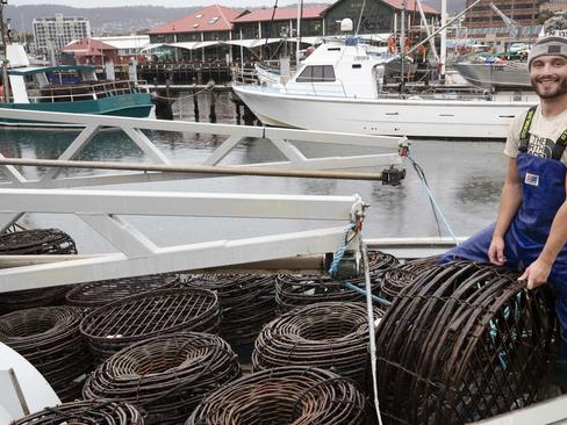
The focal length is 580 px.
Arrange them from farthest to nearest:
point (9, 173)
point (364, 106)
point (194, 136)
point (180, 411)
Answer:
point (194, 136) > point (364, 106) > point (9, 173) > point (180, 411)

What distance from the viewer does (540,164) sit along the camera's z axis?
2668 millimetres

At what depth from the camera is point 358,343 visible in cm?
340

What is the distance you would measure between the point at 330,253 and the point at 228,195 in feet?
2.06

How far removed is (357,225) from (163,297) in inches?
94.4

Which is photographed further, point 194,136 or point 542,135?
point 194,136

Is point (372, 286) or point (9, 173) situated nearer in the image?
point (372, 286)

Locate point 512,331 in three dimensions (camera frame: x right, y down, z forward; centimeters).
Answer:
(112, 58, 283)

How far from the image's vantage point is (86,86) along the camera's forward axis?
2709cm

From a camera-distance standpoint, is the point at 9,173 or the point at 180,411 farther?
the point at 9,173

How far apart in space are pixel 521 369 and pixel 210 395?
1.53m

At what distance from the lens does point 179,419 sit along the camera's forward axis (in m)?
3.18

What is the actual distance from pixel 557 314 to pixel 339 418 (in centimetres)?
117

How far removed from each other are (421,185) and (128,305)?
11160 millimetres

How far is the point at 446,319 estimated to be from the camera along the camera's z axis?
101 inches

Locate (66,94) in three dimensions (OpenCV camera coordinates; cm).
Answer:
(-1052, -572, 2822)

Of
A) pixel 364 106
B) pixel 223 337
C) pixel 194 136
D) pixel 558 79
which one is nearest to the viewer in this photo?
pixel 558 79

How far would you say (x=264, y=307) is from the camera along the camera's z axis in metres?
4.68

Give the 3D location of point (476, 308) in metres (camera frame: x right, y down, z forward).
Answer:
(0.84, 0.41, 2.51)

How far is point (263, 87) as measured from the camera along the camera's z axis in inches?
930

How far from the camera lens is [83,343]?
3969 millimetres

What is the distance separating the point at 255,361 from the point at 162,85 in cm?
4420

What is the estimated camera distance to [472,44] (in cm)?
6172
